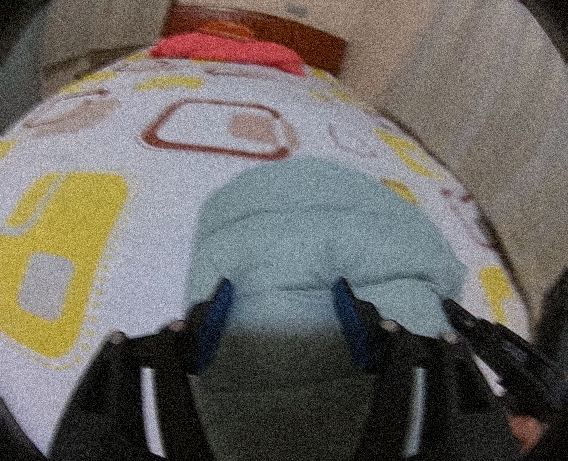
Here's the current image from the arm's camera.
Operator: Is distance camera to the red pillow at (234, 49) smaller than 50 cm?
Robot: no
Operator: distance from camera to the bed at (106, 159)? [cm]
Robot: 20.6
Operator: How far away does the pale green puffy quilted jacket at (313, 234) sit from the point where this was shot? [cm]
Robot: 12.6
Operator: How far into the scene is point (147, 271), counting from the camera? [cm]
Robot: 14.9
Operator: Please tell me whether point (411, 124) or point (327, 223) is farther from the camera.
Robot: point (411, 124)
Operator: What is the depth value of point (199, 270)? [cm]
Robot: 12.2
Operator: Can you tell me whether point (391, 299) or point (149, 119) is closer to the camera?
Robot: point (391, 299)
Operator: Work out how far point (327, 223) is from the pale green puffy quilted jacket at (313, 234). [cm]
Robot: 1.3
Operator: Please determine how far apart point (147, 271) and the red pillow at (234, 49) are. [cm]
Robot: 122.9
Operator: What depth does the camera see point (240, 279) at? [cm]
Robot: 11.7
